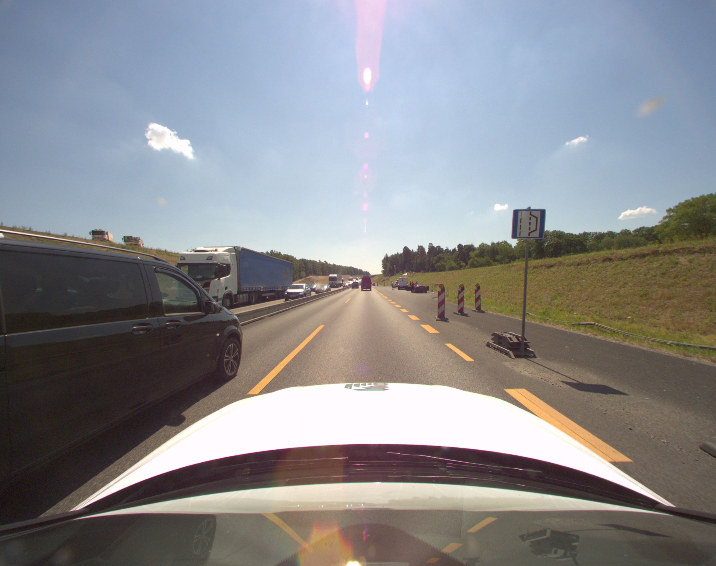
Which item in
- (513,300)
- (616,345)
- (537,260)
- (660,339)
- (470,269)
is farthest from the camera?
(470,269)

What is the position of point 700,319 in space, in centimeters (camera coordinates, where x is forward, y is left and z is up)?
(808, -1019, -114)

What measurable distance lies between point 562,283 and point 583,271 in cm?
128

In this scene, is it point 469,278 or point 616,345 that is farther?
point 469,278

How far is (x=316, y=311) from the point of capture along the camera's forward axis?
15.0 meters

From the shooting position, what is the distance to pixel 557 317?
1233cm

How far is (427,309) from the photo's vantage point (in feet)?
49.8

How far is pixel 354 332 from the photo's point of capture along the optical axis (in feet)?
27.5

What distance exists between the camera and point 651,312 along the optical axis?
9.59 metres

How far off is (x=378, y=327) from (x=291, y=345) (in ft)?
11.0

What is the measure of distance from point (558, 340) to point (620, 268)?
10.5 meters

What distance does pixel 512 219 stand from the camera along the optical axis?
5.55 meters

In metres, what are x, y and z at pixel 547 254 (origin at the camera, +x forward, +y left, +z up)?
(22.17, -15.31, 2.19)

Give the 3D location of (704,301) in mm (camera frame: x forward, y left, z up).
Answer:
(8620, -10979, -648)

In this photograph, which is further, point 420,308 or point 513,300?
point 513,300

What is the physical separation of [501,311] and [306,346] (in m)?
12.4

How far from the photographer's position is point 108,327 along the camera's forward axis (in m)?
2.32

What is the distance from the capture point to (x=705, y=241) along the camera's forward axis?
11128mm

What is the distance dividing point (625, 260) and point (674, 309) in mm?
5944

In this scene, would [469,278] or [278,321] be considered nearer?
[278,321]

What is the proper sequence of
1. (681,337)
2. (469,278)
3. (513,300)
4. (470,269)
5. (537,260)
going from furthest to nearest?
(470,269) → (469,278) → (537,260) → (513,300) → (681,337)

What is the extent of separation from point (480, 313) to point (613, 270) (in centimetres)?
734

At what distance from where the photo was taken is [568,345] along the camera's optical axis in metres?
6.45
